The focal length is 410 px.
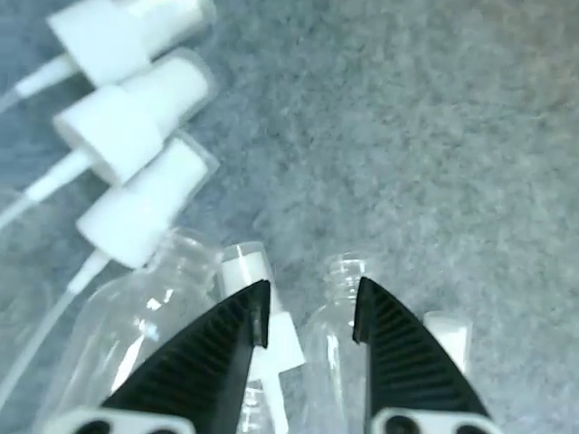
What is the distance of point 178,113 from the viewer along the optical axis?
0.12 meters

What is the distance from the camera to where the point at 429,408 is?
80mm

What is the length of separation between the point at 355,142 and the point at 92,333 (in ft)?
0.36

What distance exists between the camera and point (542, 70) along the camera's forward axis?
0.506ft

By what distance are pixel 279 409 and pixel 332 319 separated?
3.8 cm

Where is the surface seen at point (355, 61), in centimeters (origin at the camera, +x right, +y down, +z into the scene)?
(1.9, -5.4, 14.0)

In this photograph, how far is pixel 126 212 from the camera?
0.12 meters

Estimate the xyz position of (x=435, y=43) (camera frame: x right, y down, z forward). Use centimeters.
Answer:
(4.8, -6.1, 14.5)

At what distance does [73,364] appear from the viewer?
0.14 meters

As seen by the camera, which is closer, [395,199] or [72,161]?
[72,161]

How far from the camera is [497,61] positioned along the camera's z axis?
5.91 inches

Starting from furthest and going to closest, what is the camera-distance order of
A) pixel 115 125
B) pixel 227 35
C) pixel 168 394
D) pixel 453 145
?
pixel 453 145 → pixel 227 35 → pixel 115 125 → pixel 168 394

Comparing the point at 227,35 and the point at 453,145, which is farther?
the point at 453,145

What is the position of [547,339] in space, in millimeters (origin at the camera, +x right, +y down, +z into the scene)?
(105, 52, 173)

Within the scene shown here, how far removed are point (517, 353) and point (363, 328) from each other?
95 mm

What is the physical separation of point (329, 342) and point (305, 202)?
0.05m

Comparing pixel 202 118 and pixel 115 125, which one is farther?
pixel 202 118

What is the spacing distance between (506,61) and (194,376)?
5.86 inches

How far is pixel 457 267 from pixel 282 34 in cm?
10.7

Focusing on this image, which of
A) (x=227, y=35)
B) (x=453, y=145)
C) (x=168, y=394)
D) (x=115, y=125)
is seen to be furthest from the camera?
(x=453, y=145)

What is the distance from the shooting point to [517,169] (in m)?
0.16

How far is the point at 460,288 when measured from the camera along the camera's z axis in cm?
16.1

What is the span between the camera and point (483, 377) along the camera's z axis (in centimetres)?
16.9
